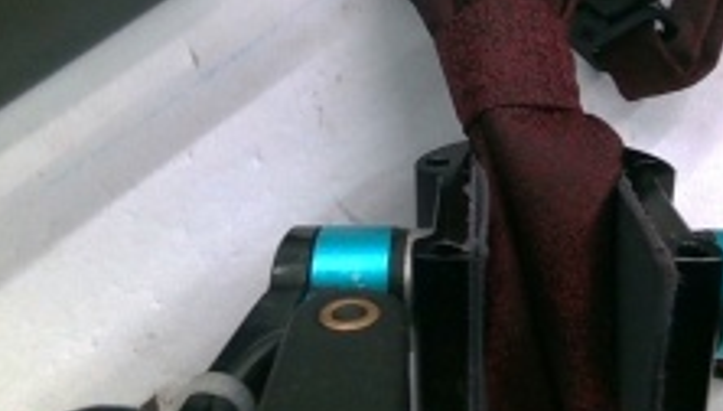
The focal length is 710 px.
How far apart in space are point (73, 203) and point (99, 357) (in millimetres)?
25

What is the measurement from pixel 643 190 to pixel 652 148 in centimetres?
4.7

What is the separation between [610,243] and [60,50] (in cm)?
9.2

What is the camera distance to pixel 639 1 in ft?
0.355

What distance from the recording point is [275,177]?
0.396 feet

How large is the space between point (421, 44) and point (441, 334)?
0.068 meters

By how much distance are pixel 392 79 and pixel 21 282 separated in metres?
0.067

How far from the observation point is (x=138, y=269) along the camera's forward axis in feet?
0.383

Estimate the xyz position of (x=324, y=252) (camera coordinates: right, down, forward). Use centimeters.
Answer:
(-0.4, 0.5, 8.1)

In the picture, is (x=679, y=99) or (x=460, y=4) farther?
(x=679, y=99)

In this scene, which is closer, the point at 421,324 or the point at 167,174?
the point at 421,324

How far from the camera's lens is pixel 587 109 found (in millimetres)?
126

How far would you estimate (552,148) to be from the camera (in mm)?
79

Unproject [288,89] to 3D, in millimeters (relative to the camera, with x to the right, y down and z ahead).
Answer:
(-12, -20, 125)

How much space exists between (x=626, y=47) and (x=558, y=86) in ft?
0.149

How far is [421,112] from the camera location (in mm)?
124

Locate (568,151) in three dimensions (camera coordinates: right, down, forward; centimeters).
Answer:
(2.4, -0.6, 8.0)

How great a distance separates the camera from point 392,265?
0.254ft

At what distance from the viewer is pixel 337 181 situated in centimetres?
12.1

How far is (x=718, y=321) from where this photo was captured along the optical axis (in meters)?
0.067

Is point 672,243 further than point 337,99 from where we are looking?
No
